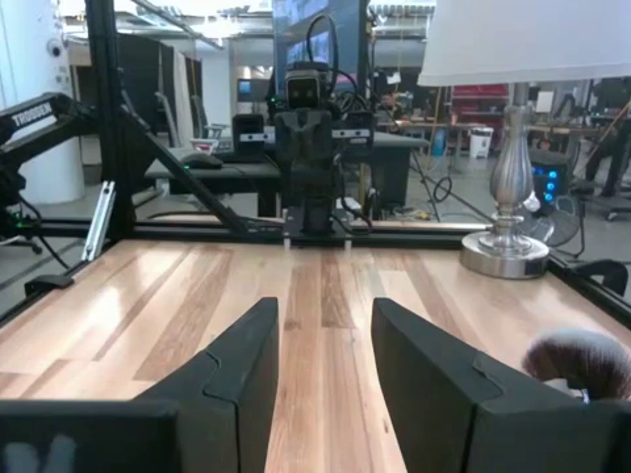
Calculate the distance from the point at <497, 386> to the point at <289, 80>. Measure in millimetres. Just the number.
552
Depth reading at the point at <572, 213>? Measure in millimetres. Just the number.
3419
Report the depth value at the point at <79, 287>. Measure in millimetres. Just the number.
555
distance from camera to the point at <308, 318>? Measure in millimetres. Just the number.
506
